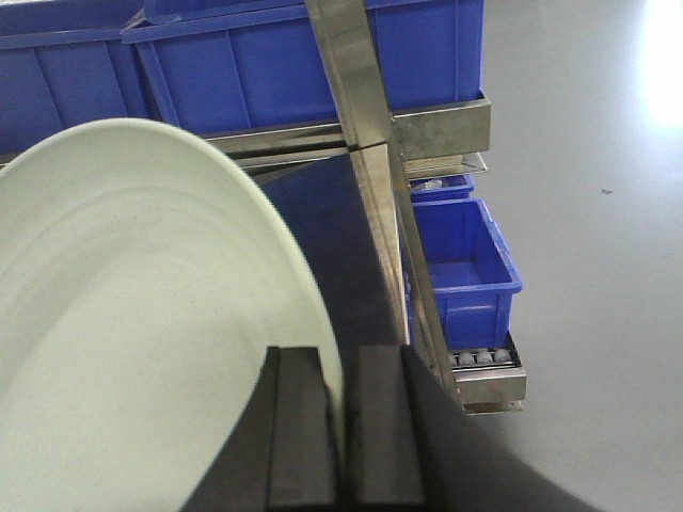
From the viewpoint, the steel upright post seen at 368,159 is farther than the surface at 177,138 by approximately 0.483 metres.
The surface at 396,392 and the surface at 653,354 differ in depth, and the closer of them is the surface at 396,392.
Given the surface at 208,265 and the surface at 570,280, the farther one from the lens is the surface at 570,280.
The estimated depth of the surface at 463,300 from the camera is 1.031 metres.
A string stretched from the steel upright post seen at 368,159 to the surface at 570,280 would measure 1.009 metres.
The distance from the surface at 437,211 to the surface at 463,300 is 0.336 metres.
The surface at 653,354 and the surface at 396,392 sit about 1.294 metres from each other.
The surface at 177,138 and the surface at 208,265 are 0.042 metres apart.
